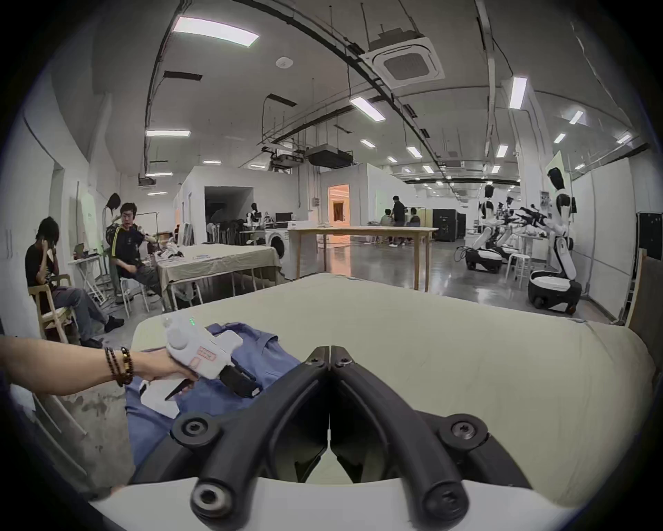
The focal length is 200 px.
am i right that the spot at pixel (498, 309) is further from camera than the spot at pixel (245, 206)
no
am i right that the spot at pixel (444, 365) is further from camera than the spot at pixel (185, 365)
yes
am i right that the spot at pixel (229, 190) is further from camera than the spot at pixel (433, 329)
yes
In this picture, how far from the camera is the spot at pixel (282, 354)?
about 47 centimeters
